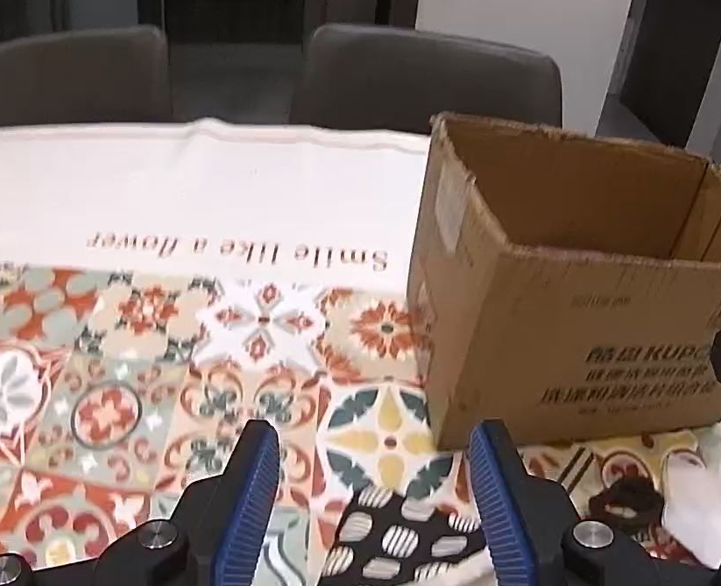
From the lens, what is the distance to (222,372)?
13.78 inches

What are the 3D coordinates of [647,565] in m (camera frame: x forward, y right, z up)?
(0.066, 0.044, -0.042)

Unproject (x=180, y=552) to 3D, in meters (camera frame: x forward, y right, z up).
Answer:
(0.074, -0.028, -0.040)

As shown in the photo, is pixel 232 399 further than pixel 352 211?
No

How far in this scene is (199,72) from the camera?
2.784 metres

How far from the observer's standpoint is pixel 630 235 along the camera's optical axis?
38.7 cm

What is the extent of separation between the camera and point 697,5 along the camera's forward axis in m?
2.313

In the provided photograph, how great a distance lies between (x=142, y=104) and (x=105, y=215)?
0.842 ft

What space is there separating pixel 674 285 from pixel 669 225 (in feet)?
0.617

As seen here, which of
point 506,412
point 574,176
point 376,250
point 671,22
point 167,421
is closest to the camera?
point 506,412

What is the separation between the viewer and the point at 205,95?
2.534 meters

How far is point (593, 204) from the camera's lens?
36.8 cm

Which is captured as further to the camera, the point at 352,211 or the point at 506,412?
the point at 352,211

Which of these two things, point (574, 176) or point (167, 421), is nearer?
point (167, 421)

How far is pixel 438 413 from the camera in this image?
0.996 feet

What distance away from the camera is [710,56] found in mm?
2247

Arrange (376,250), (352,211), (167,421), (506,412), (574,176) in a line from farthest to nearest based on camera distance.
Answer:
(352,211)
(376,250)
(574,176)
(167,421)
(506,412)

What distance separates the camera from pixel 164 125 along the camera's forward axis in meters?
0.642

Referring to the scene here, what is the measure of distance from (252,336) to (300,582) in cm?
18.1

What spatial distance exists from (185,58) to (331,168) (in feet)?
9.654

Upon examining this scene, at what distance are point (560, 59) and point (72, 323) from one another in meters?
1.415

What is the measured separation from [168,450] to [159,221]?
0.250 m

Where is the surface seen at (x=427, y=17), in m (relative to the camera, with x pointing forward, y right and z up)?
(1.284, 0.172, 0.729)
